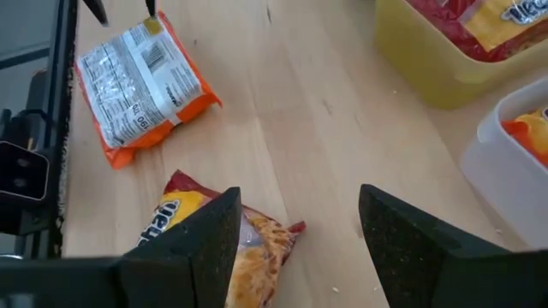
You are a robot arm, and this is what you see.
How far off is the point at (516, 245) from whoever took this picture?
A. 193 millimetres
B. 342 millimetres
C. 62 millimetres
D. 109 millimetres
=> A
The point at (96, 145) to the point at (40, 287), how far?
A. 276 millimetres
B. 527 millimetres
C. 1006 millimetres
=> A
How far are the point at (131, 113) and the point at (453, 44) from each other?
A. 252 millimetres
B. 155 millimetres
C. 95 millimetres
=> A
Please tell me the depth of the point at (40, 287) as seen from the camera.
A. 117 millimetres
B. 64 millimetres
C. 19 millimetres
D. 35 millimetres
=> D
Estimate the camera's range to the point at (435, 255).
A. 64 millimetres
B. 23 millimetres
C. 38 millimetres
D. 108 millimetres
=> A
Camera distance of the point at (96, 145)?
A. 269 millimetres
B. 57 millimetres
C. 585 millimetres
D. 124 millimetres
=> A
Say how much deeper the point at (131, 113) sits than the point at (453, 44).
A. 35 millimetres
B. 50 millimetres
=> B
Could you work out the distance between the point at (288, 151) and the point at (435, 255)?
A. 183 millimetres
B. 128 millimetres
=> A
